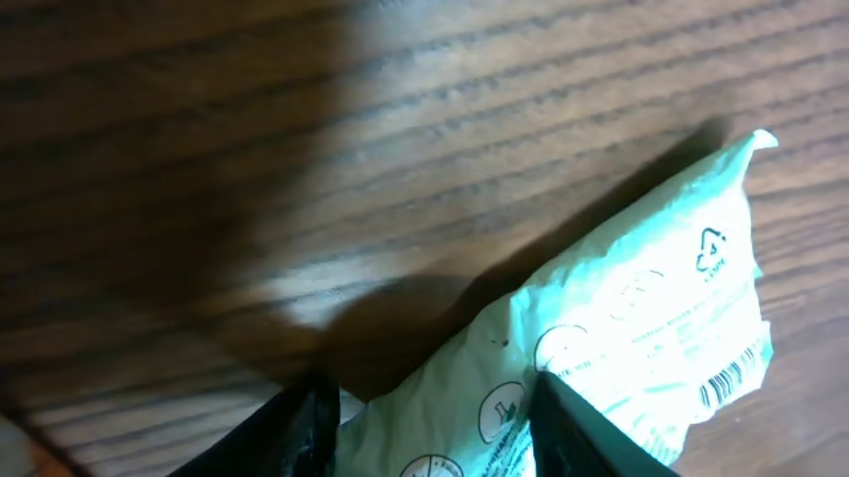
In the gripper frame, how far must I translate up or down so I'm aligned with the green packet at (632, 317)?
-> 0.6 in up
Operator check: the green packet at (632, 317) left or right of TCP?
1: right
2: left
-> 1
Tell me the distance from the viewpoint to the green packet at (632, 317).
1: 2.3 in
2: 3.7 in
-> 2
